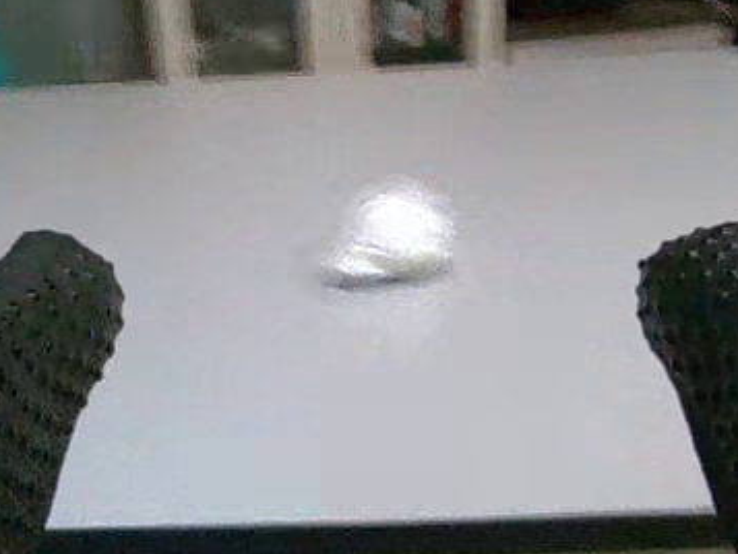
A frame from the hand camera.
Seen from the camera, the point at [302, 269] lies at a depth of 16.5 inches.
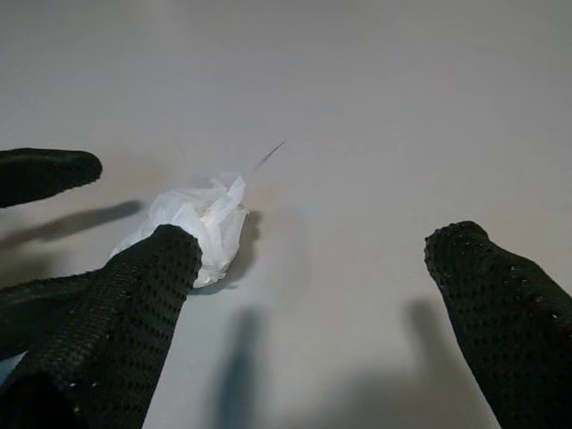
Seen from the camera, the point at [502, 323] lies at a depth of 2.8 inches.
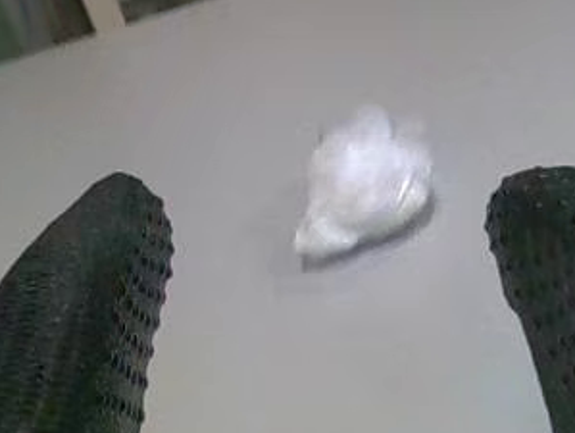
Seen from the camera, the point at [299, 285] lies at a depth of 11.8 inches.
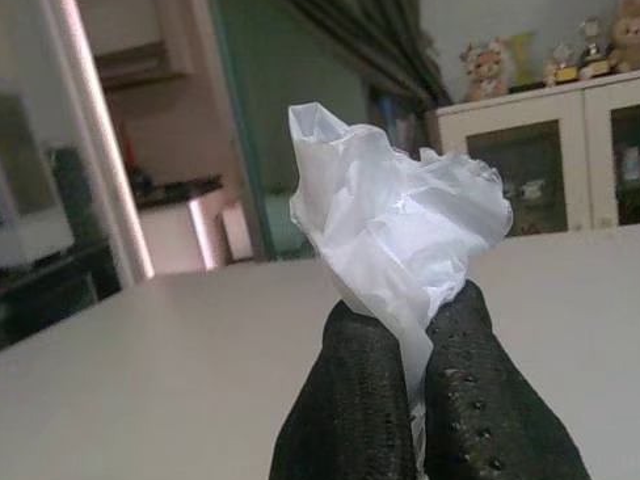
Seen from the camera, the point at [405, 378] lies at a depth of 2.9 inches.
